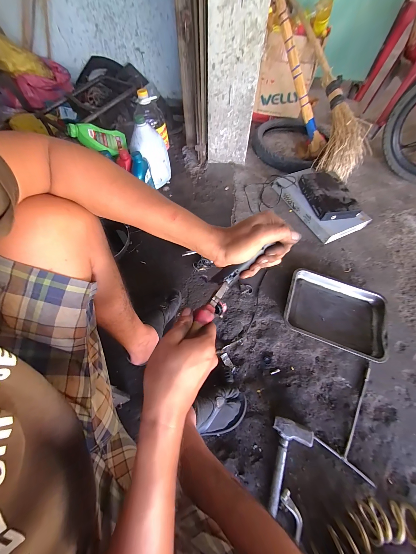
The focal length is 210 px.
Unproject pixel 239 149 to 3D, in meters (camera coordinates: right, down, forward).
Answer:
(0.171, -0.695, 1.115)

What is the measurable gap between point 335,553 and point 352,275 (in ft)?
2.67

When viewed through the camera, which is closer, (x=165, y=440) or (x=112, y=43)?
(x=165, y=440)

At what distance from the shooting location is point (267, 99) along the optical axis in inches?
51.45

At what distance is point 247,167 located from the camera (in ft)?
3.92

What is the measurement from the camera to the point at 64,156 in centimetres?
27.2

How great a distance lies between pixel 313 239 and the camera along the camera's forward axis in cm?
95.7

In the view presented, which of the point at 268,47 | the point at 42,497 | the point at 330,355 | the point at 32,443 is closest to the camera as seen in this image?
the point at 42,497

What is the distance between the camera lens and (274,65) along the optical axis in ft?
3.90

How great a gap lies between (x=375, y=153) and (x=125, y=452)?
1.89 metres

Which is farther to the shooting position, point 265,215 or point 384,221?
point 384,221

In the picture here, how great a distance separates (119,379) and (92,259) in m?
0.51

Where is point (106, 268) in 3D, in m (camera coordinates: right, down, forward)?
(-0.180, -0.014, 0.362)

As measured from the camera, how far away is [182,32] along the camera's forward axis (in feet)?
2.65

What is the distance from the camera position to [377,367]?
0.69 metres

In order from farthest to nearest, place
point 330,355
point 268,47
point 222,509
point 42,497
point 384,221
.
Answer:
point 268,47 → point 384,221 → point 330,355 → point 222,509 → point 42,497

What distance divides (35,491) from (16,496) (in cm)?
1.5

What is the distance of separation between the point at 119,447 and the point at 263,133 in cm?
163.9

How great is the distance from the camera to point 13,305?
27.1 cm

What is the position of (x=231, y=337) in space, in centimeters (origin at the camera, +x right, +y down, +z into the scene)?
(8.4, 21.7, 73.1)

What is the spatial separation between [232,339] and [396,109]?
1.41 m

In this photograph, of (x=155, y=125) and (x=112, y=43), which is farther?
(x=112, y=43)

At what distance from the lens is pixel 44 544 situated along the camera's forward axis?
0.561 ft
